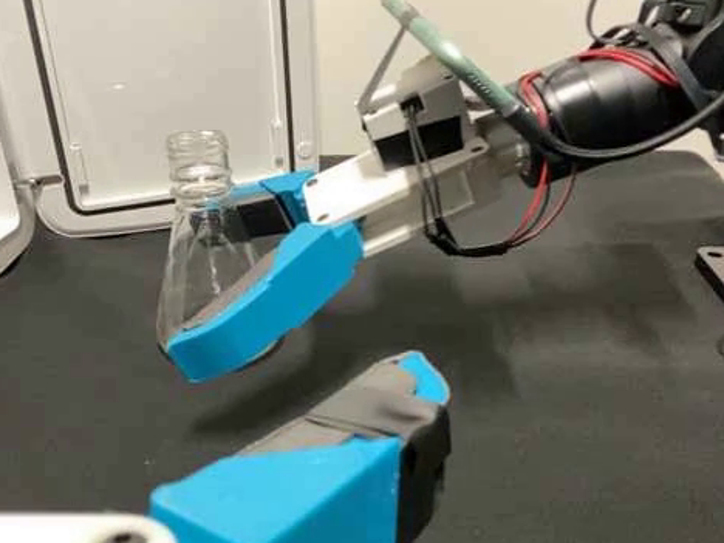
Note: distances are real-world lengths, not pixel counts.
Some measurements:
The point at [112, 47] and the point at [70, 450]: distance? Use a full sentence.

From the point at [112, 47] to the point at [70, 450] it is 34.8cm.

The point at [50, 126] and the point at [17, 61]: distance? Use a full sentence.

From the point at [50, 126] to the point at [17, 61] it is 5.3cm.

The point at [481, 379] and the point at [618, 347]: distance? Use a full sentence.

From the point at [481, 379] to the point at [618, 347] it is 8.9cm.

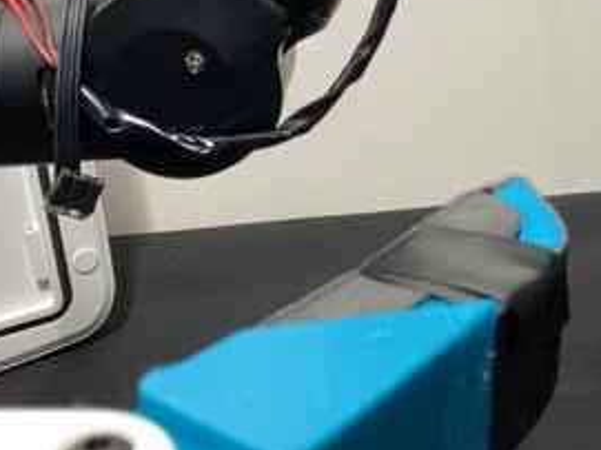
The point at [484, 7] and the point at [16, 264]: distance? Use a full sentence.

From the point at [484, 7] to the point at [16, 264] it is 35.8cm.

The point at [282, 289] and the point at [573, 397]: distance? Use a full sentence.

From the point at [282, 289] to the point at [573, 397] it is 21.8cm.

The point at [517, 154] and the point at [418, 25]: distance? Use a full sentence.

From the point at [517, 154] to the point at [418, 25] it is 12.5cm.

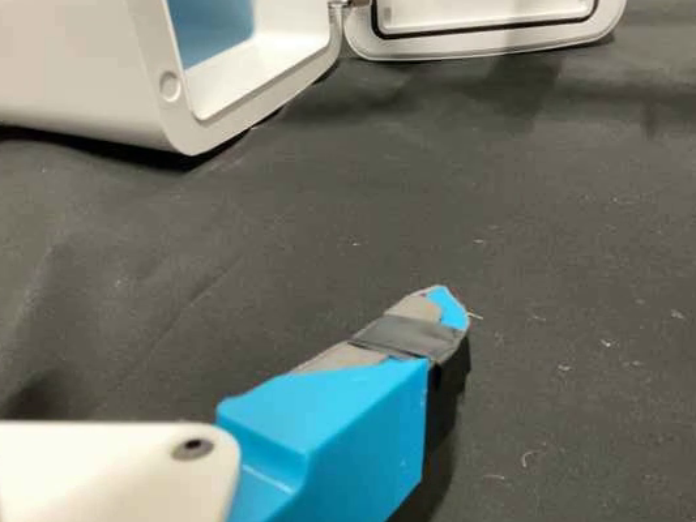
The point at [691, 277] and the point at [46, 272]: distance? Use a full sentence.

From the point at [691, 277] to the point at [46, 272] it is 30.8cm.

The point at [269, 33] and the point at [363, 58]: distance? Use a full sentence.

From the point at [269, 33] to the point at [363, 58] it is 9.5cm.

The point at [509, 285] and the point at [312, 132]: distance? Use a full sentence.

From the point at [509, 285] to the point at [312, 132] it is 22.5cm.

